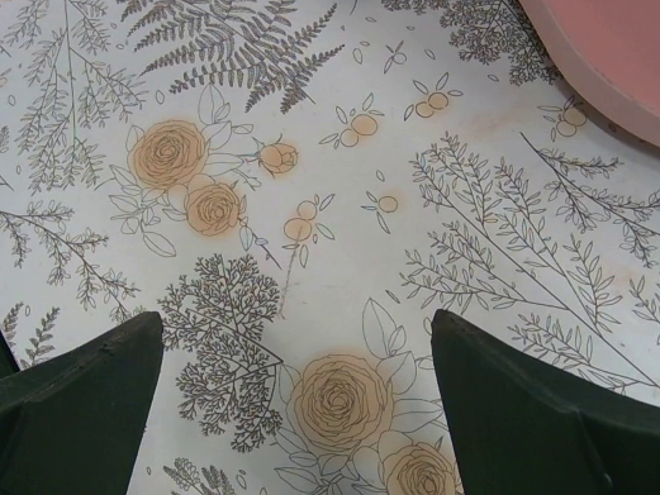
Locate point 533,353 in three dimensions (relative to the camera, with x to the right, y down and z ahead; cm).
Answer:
(8.0, 4.2, 19.8)

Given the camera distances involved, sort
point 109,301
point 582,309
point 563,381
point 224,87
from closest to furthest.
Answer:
1. point 563,381
2. point 582,309
3. point 109,301
4. point 224,87

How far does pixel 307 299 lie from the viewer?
0.214m

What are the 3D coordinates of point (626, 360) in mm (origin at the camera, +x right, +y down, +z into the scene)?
(113, 43, 194)

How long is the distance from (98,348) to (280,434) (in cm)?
10.8

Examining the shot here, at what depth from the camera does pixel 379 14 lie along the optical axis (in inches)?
10.33

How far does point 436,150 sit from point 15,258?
210mm

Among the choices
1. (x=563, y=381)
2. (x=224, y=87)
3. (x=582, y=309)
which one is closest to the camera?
(x=563, y=381)

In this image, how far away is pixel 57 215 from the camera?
24.1cm

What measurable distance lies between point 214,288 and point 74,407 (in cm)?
13.1

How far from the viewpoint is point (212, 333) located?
213 millimetres

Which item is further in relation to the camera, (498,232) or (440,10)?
(440,10)

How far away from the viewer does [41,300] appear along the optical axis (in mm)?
227

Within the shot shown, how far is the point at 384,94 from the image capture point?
24.5 cm

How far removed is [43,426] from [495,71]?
23.7 centimetres

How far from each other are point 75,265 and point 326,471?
5.89 inches

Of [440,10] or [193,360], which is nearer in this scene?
[193,360]

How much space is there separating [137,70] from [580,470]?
0.899ft

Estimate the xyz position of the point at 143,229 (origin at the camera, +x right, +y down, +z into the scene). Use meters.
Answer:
(-0.089, -0.008, 0.234)

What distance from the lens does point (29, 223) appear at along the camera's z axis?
0.242 m

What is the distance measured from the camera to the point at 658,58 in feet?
0.669

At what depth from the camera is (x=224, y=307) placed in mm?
217

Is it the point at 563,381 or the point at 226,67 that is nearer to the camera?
the point at 563,381
